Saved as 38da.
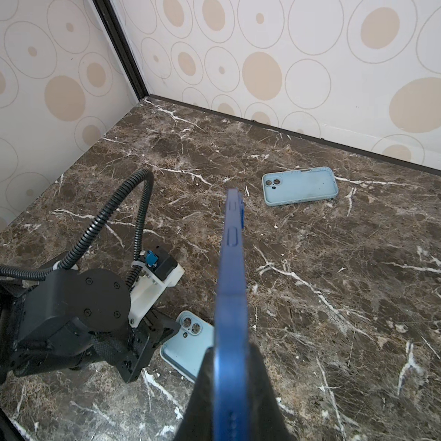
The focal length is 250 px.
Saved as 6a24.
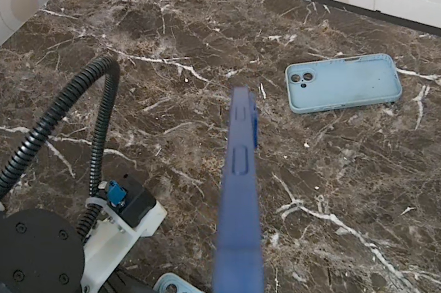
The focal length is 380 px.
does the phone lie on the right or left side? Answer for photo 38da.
right
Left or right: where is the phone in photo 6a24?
right
